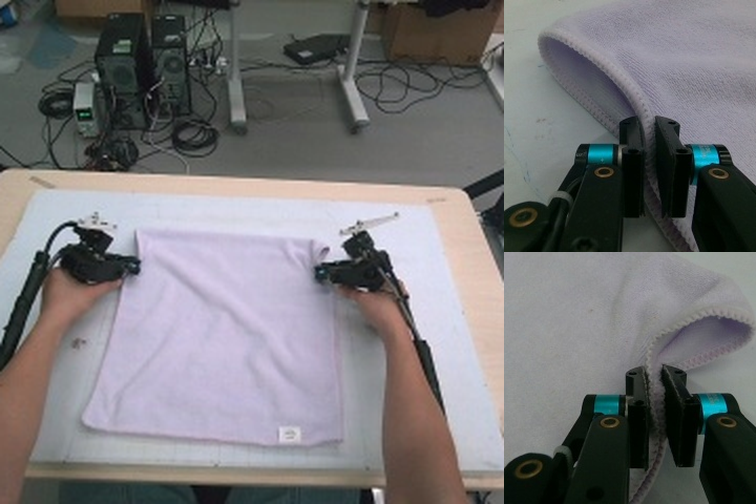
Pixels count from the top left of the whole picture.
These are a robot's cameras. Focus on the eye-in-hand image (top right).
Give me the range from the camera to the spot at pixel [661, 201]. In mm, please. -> 84 mm
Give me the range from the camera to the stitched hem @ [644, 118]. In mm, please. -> 91 mm
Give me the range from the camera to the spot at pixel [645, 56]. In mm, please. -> 118 mm
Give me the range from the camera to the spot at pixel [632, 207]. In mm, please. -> 79 mm
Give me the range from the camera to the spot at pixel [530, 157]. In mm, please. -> 105 mm
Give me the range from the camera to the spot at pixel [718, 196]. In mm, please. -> 61 mm
